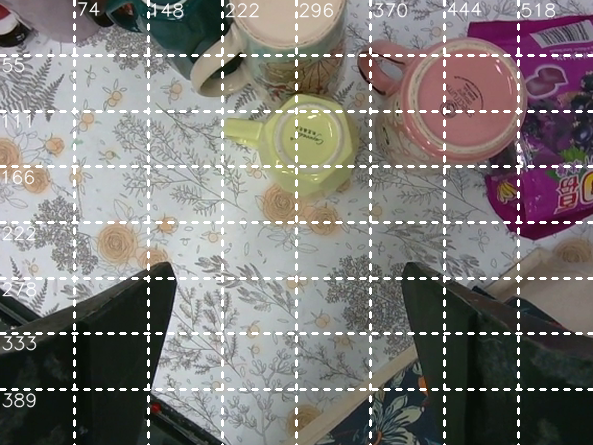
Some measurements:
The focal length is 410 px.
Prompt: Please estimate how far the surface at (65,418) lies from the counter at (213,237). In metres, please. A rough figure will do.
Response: 0.33 metres

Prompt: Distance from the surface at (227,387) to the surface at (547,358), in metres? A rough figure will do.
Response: 0.38 metres

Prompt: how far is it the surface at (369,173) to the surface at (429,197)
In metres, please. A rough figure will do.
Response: 0.06 metres

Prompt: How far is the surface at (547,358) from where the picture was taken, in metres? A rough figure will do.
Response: 0.07 metres

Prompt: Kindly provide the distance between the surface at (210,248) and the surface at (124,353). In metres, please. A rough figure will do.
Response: 0.30 metres

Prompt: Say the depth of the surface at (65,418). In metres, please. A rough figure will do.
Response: 0.08 metres

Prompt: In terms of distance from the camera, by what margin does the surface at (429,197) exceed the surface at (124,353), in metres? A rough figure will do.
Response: 0.29 metres

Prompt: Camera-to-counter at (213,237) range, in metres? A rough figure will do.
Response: 0.40 metres

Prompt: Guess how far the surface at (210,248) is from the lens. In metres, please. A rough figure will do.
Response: 0.40 metres

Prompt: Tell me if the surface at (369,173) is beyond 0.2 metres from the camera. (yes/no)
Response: yes

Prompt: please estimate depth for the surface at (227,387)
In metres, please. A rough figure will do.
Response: 0.41 metres

